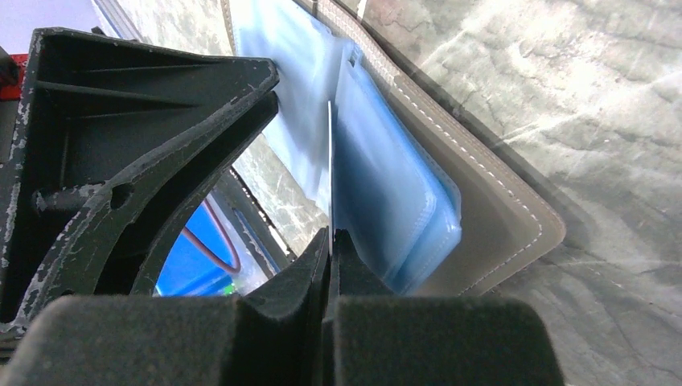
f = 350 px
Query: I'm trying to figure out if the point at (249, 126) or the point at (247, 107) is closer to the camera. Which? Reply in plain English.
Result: The point at (247, 107) is in front.
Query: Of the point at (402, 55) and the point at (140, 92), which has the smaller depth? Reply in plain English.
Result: The point at (402, 55).
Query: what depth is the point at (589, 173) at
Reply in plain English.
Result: Depth: 7.5cm.
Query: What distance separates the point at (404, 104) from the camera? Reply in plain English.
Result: Somewhere near 10.3cm.
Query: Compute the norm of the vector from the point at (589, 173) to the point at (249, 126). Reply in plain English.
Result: It comes to 13.4cm.
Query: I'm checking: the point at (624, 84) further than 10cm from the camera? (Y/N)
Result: N
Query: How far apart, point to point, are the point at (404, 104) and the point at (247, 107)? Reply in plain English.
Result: Estimated: 6.9cm.
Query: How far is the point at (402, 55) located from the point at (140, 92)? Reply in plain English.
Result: Estimated: 9.9cm.
